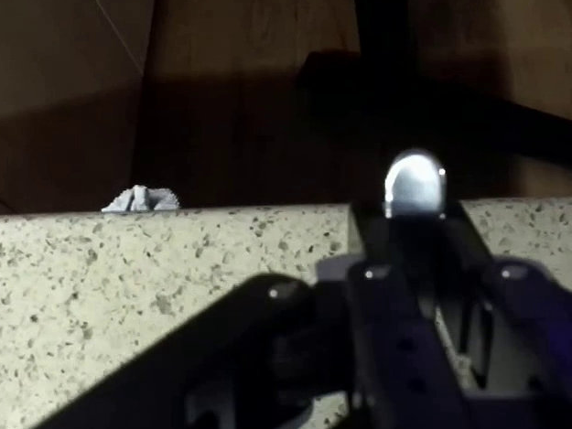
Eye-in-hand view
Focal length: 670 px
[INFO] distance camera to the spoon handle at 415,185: 6.3 in
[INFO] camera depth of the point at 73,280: 11.5 in
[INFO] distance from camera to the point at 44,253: 11.7 in
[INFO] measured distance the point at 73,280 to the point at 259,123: 39.6 in
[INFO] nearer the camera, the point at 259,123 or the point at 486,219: The point at 486,219
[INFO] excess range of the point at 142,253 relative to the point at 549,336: 7.5 in
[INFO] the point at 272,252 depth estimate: 11.1 in
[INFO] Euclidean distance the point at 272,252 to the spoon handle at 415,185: 5.1 in
